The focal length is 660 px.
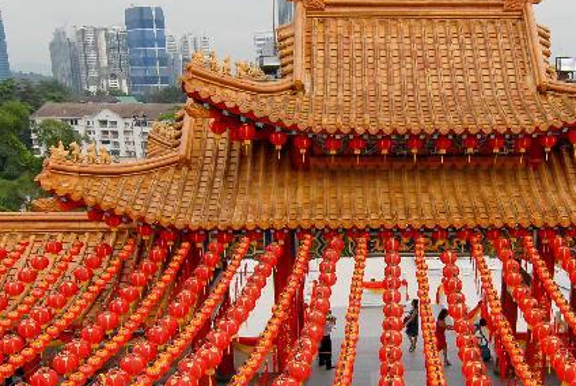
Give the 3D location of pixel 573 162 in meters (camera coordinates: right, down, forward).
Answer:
(5.04, -0.56, 11.22)

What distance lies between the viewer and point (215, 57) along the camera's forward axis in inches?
444

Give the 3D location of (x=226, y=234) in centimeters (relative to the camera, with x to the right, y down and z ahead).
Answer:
(-96, 68, 1089)

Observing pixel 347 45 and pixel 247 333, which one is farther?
pixel 247 333

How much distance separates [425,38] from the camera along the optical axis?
12524mm

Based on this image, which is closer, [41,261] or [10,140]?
[41,261]

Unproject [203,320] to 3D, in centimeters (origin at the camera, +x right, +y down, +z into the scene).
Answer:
(-121, 186, 979)

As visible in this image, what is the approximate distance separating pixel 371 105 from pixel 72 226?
571cm

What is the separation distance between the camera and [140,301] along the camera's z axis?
11.0 m

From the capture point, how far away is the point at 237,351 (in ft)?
49.1

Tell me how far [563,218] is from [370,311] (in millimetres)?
9435

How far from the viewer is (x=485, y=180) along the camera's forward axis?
11118mm

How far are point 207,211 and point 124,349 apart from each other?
12.7 ft

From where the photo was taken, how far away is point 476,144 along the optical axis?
11.0 meters

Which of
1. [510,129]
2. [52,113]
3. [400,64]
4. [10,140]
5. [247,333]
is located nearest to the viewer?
[510,129]

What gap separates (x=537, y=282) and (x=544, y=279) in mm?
1195

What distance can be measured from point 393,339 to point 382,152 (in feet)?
11.1

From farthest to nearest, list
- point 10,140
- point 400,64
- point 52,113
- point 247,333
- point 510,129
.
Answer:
point 52,113, point 10,140, point 247,333, point 400,64, point 510,129

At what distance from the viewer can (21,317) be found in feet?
34.7

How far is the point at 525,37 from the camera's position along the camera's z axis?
40.2 ft

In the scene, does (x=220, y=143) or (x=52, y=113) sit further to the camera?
(x=52, y=113)

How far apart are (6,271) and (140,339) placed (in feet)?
8.94

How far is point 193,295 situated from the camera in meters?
10.2
